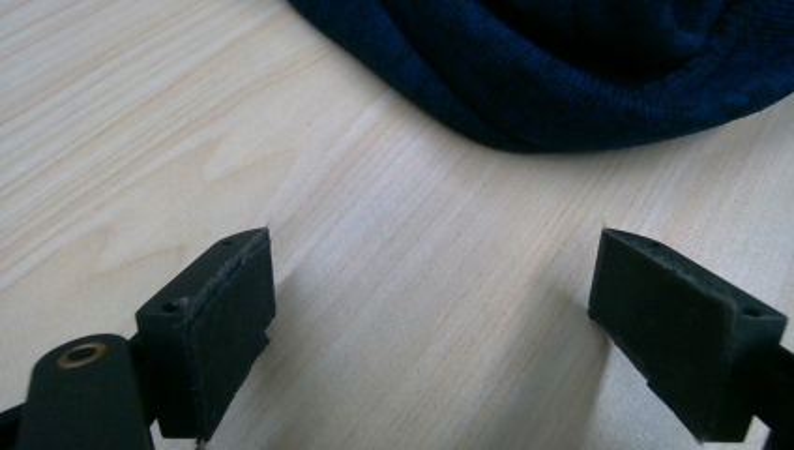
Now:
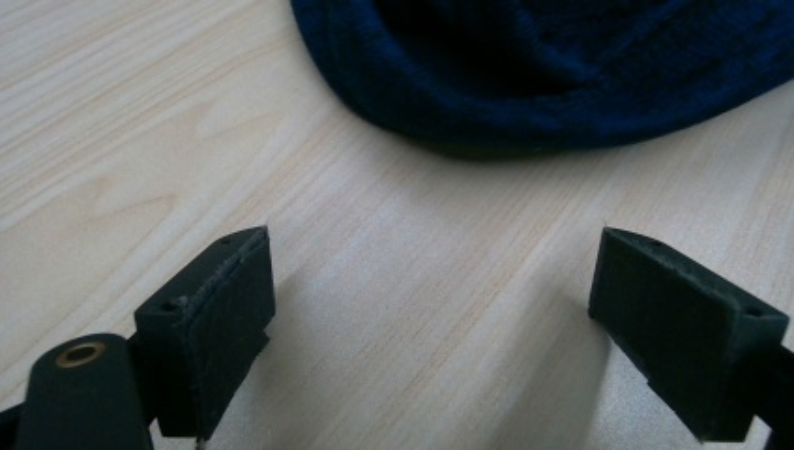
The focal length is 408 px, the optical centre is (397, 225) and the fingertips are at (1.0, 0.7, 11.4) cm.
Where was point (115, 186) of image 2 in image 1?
[120, 237]
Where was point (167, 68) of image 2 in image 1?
[171, 101]
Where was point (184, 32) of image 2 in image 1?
[187, 60]
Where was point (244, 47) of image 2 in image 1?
[251, 76]
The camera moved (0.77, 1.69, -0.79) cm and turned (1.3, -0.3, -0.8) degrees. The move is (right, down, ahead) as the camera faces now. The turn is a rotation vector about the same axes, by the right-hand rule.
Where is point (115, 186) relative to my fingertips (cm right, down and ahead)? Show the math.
Match in image 1: (120, 237)
Lens distortion: small
Corrected for the turn = (120, 237) rotated by (-1.3, 0.3, 0.8) degrees = (123, 242)
Parallax in y = 242 − 186 = 56 px
Pixels from centre = 242 − 225 = 17 px
Depth = (focal length × move down − pixels from centre × move ahead) / parallax = (408 × 1.69 − 17 × (-0.79)) / 56 = (689.52 − (-13.43)) / 56 = 702.95 / 56 = 12.6 cm
Right of the camera = (x − centre x) × depth / focal length = (115 − 397) × 12.6 / 408 = -8.7 cm
Down from the camera = (y − centre y) × depth / focal length = (186 − 225) × 12.6 / 408 = -1.2 cm
Offset = (right, down, depth) − fingertips = (-8.7, -1.2, 12.6) − (1.0, 0.7, 11.4) = (-9.7, -1.9, 1.2) cm
Would the fingertips close on that exact spot? no
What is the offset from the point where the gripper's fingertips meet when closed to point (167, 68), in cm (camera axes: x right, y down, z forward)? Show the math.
Match in image 1: (171, 101)
Lens distortion: small
Corrected for the turn = (171, 101) rotated by (-1.3, 0.3, 0.8) degrees = (177, 108)
Parallax in y = 108 − 68 = 40 px
Pixels from centre = 108 − 225 = -117 px
Depth = (focal length × move down − pixels from centre × move ahead) / parallax = (408 × 1.69 − (-117) × (-0.79)) / 40 = (689.52 − 92.43) / 40 = 597.09 / 40 = 14.9 cm
Right of the camera = (x − centre x) × depth / focal length = (167 − 397) × 14.9 / 408 = -8.4 cm
Down from the camera = (y − centre y) × depth / focal length = (68 − 225) × 14.9 / 408 = -5.7 cm
Offset = (right, down, depth) − fingertips = (-8.4, -5.7, 14.9) − (1.0, 0.7, 11.4) = (-9.4, -6.4, 3.5) cm
Would the fingertips close on that exact spot? no
